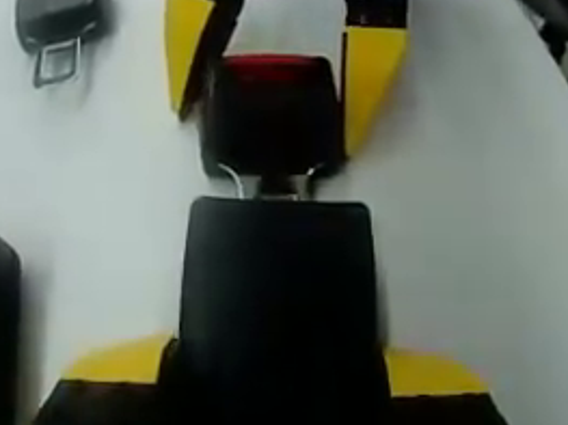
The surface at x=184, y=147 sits 0.173 metres from the camera.
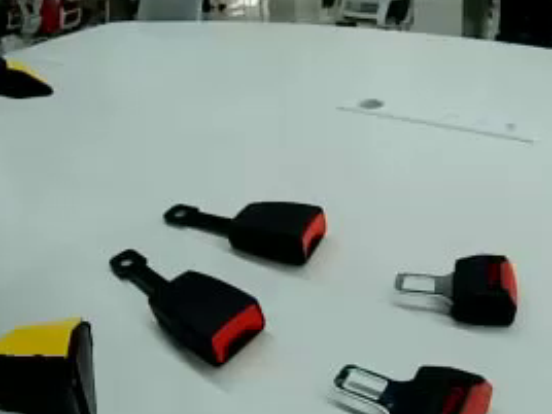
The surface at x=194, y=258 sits 0.374 metres from the camera.
